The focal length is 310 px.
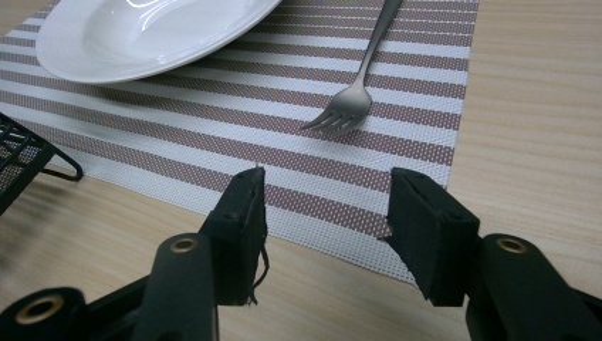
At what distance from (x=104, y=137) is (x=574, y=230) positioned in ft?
0.865

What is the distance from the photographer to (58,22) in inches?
9.73

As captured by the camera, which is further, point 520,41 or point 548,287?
point 520,41

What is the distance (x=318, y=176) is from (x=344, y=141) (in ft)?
0.085

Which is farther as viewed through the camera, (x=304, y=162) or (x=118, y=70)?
(x=118, y=70)

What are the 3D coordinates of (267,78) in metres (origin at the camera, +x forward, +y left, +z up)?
(0.210, 0.022, 0.062)

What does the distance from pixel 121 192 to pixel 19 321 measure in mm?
144

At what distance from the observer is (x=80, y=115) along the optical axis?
22.8 centimetres

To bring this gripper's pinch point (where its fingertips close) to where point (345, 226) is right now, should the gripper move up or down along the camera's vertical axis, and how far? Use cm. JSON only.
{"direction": "down", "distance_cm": 2.0}

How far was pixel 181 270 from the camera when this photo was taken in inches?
2.36

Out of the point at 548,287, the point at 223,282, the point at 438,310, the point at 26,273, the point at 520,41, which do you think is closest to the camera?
the point at 548,287

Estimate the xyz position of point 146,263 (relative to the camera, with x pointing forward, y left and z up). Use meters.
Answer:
(0.152, 0.076, -0.046)

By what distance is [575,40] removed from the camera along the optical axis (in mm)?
177

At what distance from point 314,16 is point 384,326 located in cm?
21.8

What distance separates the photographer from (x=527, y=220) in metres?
0.129

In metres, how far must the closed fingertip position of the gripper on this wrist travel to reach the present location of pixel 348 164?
0.052

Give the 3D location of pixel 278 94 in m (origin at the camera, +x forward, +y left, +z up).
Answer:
(0.199, 0.014, 0.049)

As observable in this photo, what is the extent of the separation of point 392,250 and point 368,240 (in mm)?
11

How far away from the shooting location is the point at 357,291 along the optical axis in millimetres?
127

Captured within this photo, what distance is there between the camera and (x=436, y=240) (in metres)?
0.070

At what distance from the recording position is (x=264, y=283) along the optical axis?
0.136 metres

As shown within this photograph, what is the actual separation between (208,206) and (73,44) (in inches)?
7.14

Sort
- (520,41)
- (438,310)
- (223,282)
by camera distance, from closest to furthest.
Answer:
1. (223,282)
2. (438,310)
3. (520,41)

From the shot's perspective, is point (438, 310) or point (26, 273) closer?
point (438, 310)

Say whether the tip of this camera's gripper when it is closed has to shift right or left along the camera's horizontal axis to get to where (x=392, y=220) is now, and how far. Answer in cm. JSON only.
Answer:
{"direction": "right", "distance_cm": 2.1}

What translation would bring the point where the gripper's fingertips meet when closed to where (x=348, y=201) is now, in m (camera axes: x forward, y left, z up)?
(0.037, -0.014, -0.008)

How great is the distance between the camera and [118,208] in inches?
6.85
